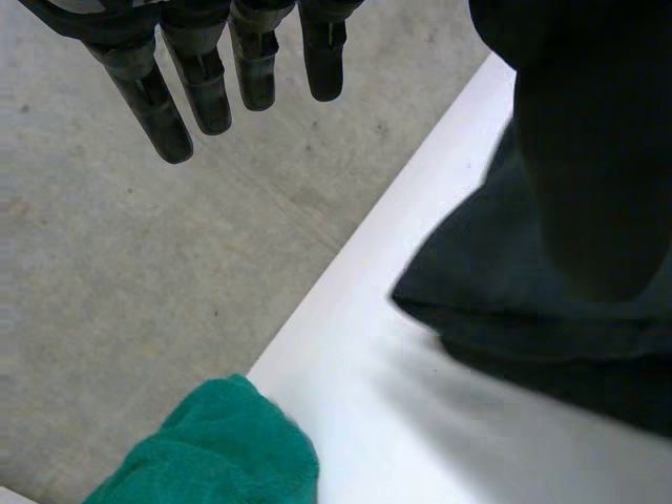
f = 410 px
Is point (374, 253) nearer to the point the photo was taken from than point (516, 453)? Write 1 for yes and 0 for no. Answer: 0
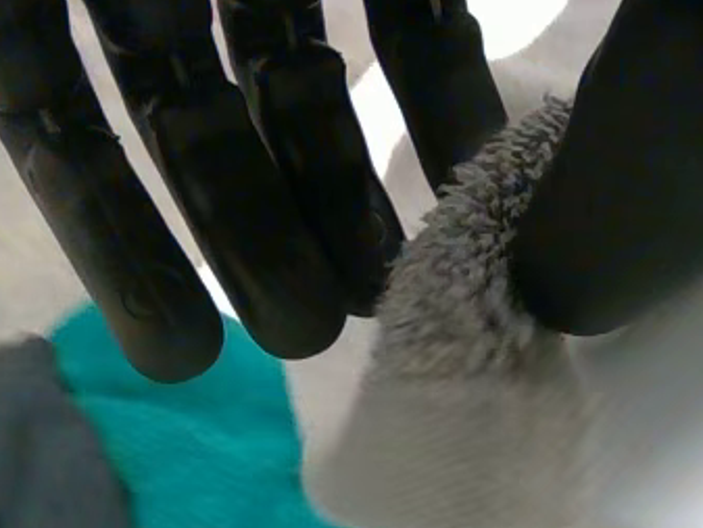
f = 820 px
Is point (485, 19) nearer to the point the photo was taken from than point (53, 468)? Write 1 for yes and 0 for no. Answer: 0
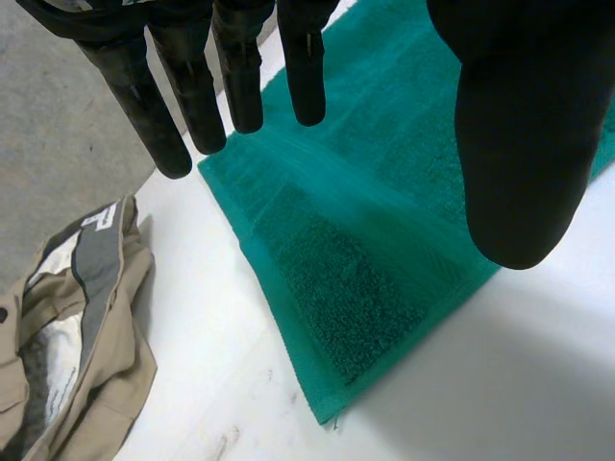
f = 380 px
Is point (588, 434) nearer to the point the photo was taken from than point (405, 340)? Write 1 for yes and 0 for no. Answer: 1
